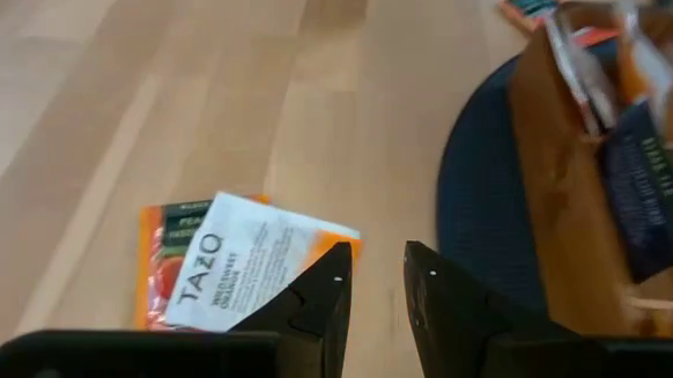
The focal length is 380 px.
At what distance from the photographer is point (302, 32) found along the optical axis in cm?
27.9

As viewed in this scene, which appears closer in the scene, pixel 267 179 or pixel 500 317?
pixel 500 317

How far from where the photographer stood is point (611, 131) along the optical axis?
0.542ft

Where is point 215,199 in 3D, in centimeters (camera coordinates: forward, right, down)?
(20.2, -6.5, 0.6)

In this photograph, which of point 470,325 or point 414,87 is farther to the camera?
point 414,87

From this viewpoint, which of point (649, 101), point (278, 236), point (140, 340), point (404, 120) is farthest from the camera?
point (404, 120)

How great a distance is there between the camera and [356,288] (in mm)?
185

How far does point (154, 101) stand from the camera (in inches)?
9.43

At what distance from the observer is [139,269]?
183 millimetres

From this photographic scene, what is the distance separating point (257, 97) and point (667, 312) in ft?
0.766

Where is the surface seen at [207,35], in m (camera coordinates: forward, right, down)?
(0.273, -0.093, -0.111)

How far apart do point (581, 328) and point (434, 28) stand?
0.746 ft

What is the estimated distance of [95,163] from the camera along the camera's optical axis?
0.701 feet

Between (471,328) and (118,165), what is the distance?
0.213 metres

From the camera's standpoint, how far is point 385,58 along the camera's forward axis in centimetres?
26.9

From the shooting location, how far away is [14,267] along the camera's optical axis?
182 mm

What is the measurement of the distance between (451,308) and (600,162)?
143mm

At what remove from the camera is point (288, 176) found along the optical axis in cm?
21.6

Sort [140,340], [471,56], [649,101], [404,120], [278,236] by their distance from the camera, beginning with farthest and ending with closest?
1. [471,56]
2. [404,120]
3. [278,236]
4. [649,101]
5. [140,340]

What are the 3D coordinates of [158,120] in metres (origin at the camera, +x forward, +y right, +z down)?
(0.232, -0.109, -0.042)

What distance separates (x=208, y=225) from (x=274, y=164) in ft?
0.168

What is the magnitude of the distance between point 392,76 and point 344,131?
2.37 inches

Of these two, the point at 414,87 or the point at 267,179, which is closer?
the point at 267,179
